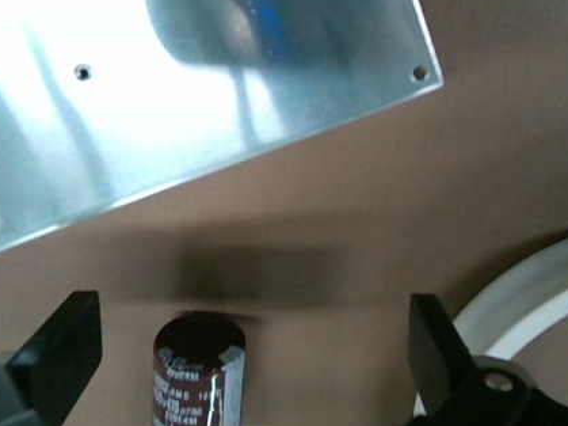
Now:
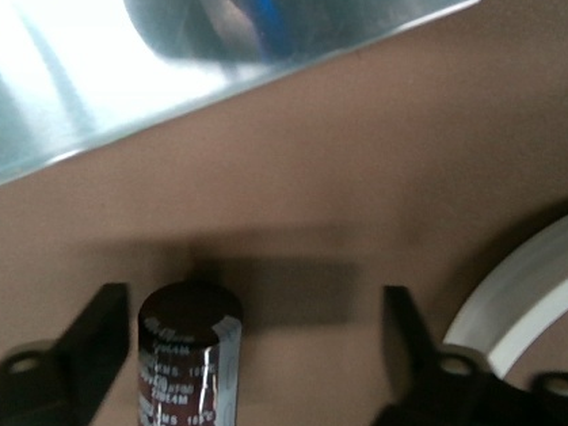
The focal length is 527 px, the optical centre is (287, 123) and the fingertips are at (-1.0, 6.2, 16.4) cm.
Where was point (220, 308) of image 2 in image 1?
[226, 339]
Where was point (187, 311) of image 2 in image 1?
[197, 341]
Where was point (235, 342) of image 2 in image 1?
[239, 369]
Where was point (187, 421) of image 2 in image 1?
out of view
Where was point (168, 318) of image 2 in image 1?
[180, 348]
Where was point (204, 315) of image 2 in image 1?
[211, 345]
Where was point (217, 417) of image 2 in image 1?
out of view
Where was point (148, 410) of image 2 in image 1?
out of view
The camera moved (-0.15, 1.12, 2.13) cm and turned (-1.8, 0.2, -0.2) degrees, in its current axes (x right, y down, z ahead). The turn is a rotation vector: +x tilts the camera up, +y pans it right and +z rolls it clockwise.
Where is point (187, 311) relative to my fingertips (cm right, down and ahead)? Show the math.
Match in image 1: (197, 341)
Lens distortion: small
Corrected for the turn = (197, 341) rotated by (1.8, -0.2, 0.2) degrees = (196, 322)
Shift in y = 322 - 311 = 11 px
Pixels from centre = 322 - 123 = 199 px
Depth = (focal length * move down - pixels from centre * move ahead) / shift = (527 * 1.12 - 199 * 2.13) / 11 = (590.24 - 423.87) / 11 = 166.37 / 11 = 15.1 cm
Right of the camera = (x - centre x) * depth / focal length = (187 - 287) * 15.1 / 527 = -2.9 cm
Down from the camera = (y - centre y) * depth / focal length = (311 - 123) * 15.1 / 527 = 5.4 cm
Offset = (right, down, depth) - fingertips = (-2.9, 5.4, 15.1) - (-1.0, 6.2, 16.4) = (-1.9, -0.8, -1.3) cm
Would closing now pinch that exact spot? yes
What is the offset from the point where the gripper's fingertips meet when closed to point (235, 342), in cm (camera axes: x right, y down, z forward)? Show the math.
Match in image 1: (239, 369)
Lens distortion: small
Corrected for the turn = (239, 369) rotated by (1.8, -0.2, 0.2) degrees = (237, 349)
Shift in y = 349 - 342 = 7 px, too small to triangulate
Depth: about 14.7 cm
Right of the camera = (x - centre x) * depth / focal length = (235 - 287) * 14.7 / 527 = -1.5 cm
Down from the camera = (y - centre y) * depth / focal length = (342 - 123) * 14.7 / 527 = 6.1 cm
Offset = (right, down, depth) - fingertips = (-1.5, 6.1, 14.7) - (-1.0, 6.2, 16.4) = (-0.5, -0.1, -1.7) cm
Would closing now pinch that exact spot? yes
